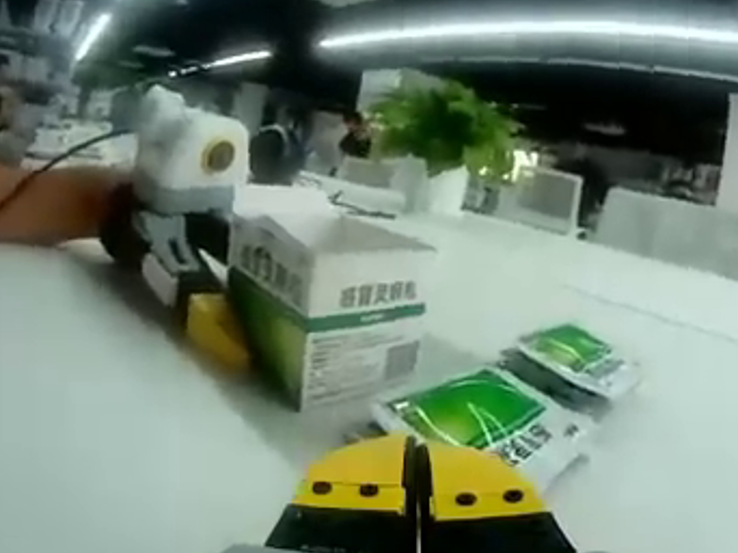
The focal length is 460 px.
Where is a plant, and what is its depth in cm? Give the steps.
Location: (443, 124)
Opposite edges: (373, 122), (517, 133)
Span in pixels = √((517 - 373)² + (133 - 122)²) = 144 px
Physical span ≈ 32.1 cm
Distance = focal length × physical span / span in pixels = 460 × 32.1 / 144 = 102.5 cm
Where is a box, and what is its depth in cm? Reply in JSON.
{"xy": [329, 286], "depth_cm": 18.3}
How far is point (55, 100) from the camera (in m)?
3.352
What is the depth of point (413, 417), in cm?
16.2
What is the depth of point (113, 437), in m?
0.127
